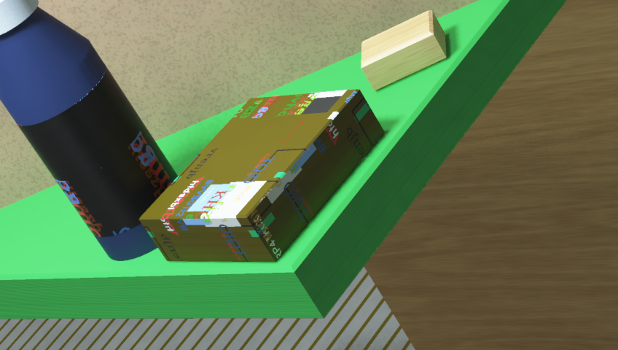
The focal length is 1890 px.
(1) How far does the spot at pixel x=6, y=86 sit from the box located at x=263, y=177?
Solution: roughly 126mm
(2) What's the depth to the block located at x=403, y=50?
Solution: roughly 887mm
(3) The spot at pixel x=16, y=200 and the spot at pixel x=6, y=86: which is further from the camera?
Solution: the spot at pixel x=16, y=200
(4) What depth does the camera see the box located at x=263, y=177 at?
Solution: roughly 821mm
